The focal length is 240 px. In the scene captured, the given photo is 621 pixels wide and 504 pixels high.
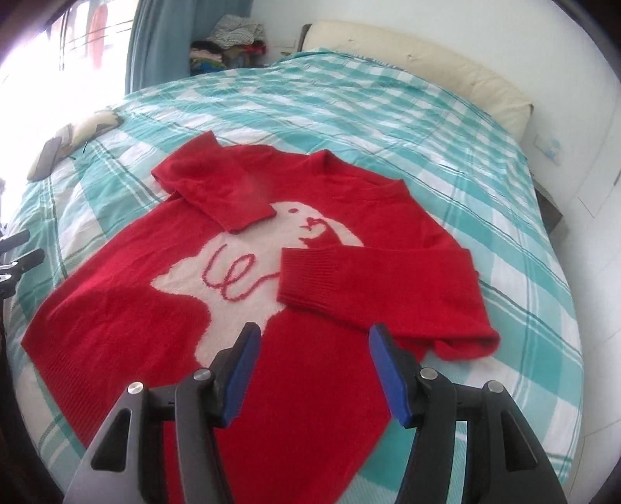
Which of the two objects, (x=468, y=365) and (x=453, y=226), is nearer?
(x=468, y=365)

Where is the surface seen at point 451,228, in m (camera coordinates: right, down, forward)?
(0.212, -0.058, 0.318)

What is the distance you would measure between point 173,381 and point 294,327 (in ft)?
0.362

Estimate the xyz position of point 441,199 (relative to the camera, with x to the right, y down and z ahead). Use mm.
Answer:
(231, -122, 373)

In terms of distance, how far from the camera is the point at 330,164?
356 millimetres

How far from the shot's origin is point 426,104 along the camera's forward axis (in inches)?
36.02

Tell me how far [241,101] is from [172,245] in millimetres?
599

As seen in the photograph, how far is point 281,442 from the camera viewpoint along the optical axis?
13.4 centimetres

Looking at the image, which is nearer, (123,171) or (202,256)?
(202,256)

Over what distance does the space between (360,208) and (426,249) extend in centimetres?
10.1

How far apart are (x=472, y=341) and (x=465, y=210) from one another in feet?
0.917

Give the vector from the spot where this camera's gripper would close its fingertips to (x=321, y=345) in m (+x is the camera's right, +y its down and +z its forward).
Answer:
(0.006, 0.028, 0.059)

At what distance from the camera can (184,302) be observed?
0.614 ft

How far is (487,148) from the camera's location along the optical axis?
2.622ft

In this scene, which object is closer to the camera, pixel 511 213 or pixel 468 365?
pixel 468 365

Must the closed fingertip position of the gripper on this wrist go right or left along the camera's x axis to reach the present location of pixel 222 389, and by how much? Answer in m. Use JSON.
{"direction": "left", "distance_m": 0.031}

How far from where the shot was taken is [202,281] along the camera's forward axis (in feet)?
0.677

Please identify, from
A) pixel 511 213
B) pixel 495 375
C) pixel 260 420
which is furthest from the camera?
pixel 511 213

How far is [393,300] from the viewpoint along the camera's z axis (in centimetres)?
22.1

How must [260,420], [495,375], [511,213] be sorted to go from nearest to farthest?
[260,420]
[495,375]
[511,213]

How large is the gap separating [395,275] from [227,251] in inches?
6.91

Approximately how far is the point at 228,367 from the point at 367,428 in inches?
5.26

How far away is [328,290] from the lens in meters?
0.219

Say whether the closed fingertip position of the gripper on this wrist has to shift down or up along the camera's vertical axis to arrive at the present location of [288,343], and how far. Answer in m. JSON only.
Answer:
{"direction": "down", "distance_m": 0.025}

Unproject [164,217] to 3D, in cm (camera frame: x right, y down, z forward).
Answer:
(-18.3, -6.1, 25.1)

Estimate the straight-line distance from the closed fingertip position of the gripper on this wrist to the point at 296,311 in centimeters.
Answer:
7.7

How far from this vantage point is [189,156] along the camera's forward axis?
30.4 cm
